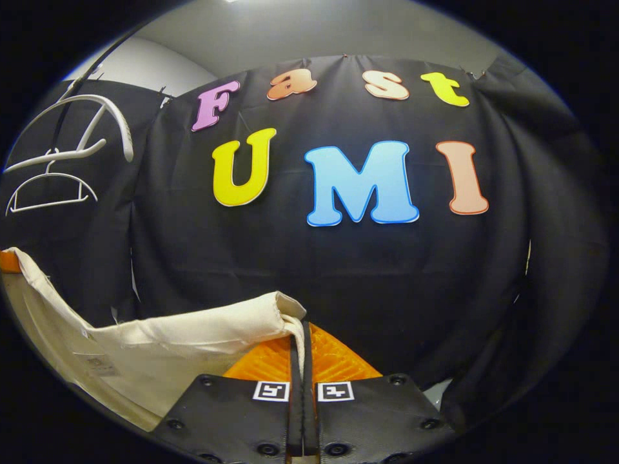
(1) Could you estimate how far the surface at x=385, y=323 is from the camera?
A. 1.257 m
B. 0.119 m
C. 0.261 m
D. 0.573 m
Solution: D
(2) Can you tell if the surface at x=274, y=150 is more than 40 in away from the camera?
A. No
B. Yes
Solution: A
